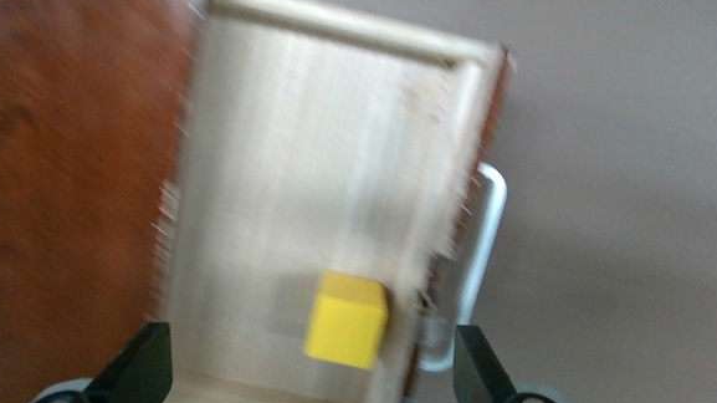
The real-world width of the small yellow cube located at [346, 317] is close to 2 inches.
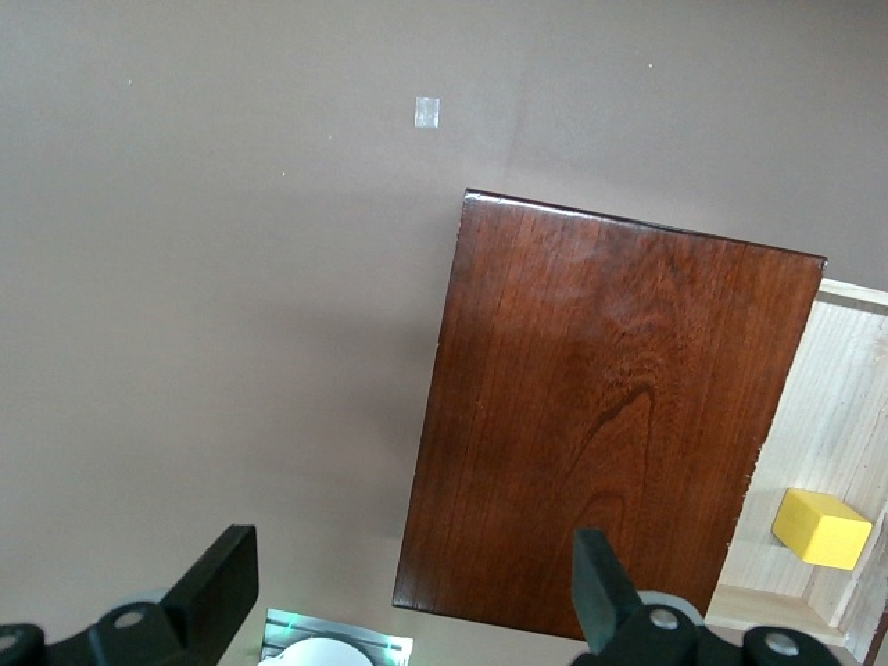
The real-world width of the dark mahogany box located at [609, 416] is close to 10 inches.
